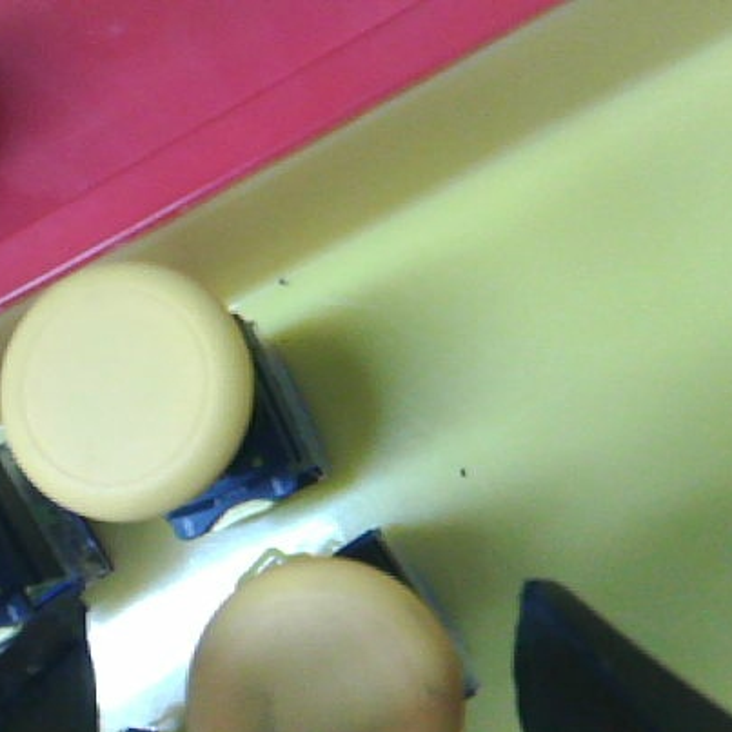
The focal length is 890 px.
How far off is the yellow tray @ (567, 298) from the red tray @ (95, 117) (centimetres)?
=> My estimate is 12.2 cm.
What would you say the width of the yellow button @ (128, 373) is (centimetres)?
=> That'd be about 3.8 cm.
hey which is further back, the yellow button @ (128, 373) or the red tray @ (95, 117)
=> The red tray sits farther back.
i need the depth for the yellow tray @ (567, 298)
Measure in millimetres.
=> The camera is 197 mm from the yellow tray @ (567, 298).
